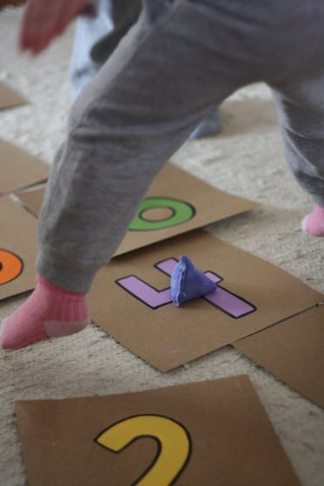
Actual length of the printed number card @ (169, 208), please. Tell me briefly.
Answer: Around 0.34 m long.
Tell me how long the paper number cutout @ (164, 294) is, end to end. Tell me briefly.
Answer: Estimated 0.19 m.
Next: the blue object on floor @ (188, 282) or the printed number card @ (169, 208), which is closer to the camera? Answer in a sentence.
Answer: It's the blue object on floor.
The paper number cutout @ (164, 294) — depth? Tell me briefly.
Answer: 1.45 m or so.
